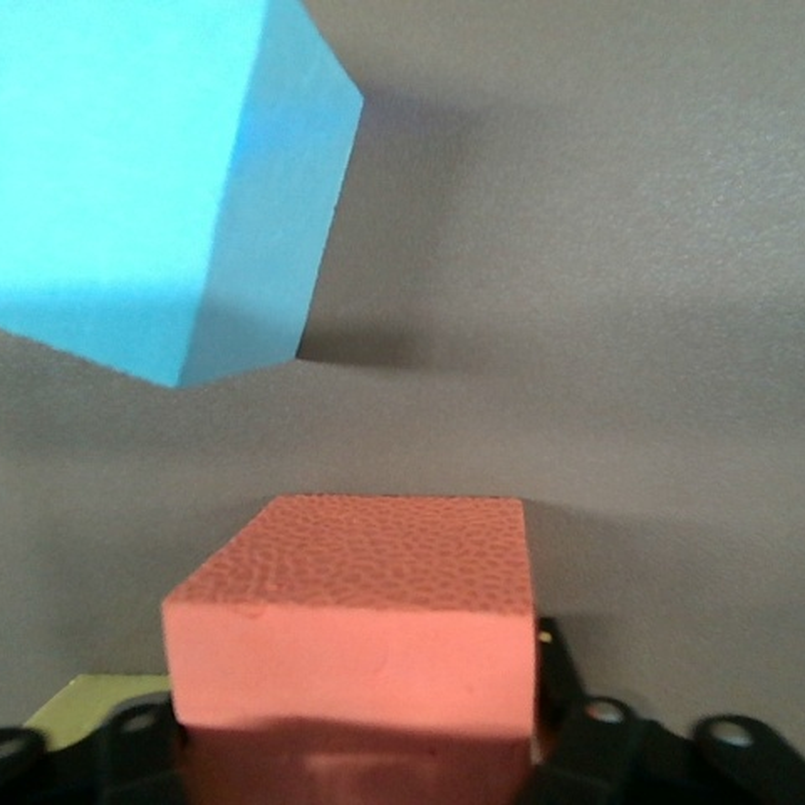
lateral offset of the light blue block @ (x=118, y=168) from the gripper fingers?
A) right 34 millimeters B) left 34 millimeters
B
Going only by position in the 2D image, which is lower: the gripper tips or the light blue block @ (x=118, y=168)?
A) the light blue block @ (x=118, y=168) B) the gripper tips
B
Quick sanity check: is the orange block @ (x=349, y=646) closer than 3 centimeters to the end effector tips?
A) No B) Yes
A
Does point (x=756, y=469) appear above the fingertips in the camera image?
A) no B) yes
B
